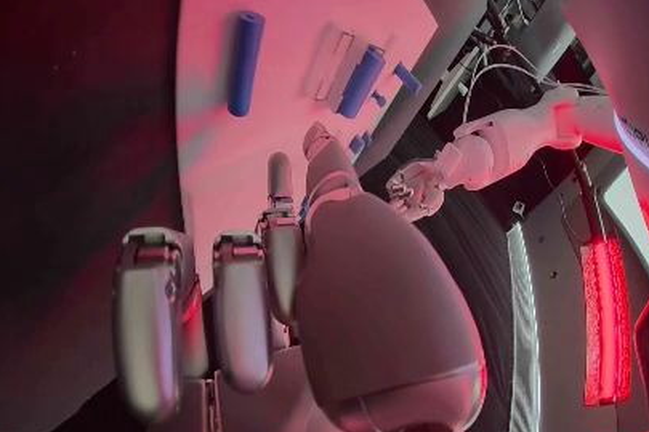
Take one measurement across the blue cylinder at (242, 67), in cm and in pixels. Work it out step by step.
True size ≈ 4.8 cm
Opposite edges: (235, 114), (251, 13)
Size in pixels = √((251 - 235)² + (114 - 13)²) = 102 px
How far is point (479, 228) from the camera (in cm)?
185.8
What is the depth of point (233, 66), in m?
0.101
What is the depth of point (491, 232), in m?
2.020
